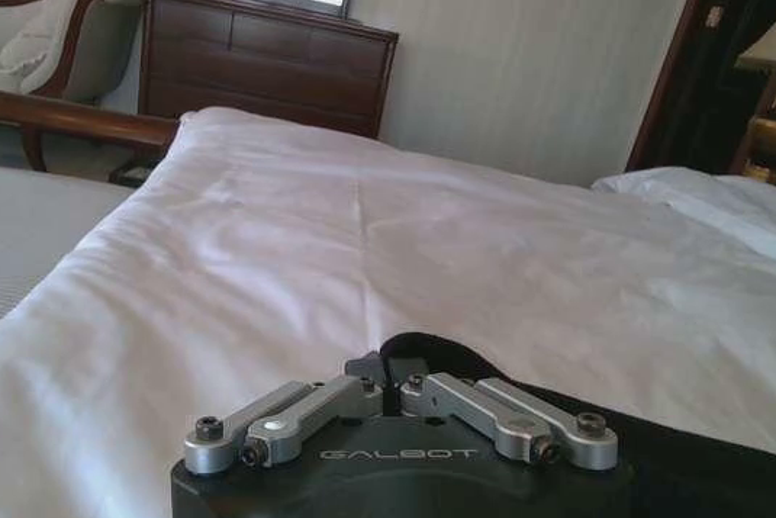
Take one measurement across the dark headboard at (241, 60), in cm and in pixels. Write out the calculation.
True size ≈ 113.5 cm
Endpoints: (142, 48), (388, 80)
Apparent size = sqrt((388 - 142)^2 + (80 - 48)^2) = 248 px
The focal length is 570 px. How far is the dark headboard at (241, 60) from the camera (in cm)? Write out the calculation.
Depth = focal length * true size / apparent size = 570 * 113.5 / 248 = 260.9 cm
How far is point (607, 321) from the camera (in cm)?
60.2
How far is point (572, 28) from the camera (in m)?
3.106
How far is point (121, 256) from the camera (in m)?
0.556
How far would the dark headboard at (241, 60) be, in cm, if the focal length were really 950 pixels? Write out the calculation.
Depth = focal length * true size / apparent size = 950 * 113.5 / 248 = 434.8 cm
